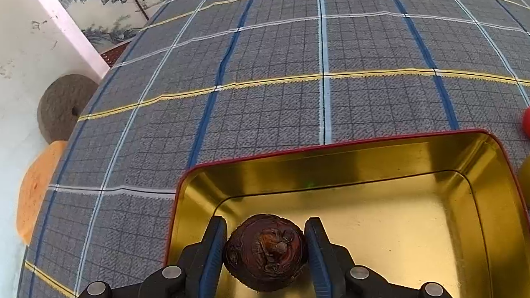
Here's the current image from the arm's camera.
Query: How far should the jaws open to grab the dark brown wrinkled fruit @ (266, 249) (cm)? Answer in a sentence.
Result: Width-wise, the dark brown wrinkled fruit @ (266, 249) comes in at 3.4 cm.
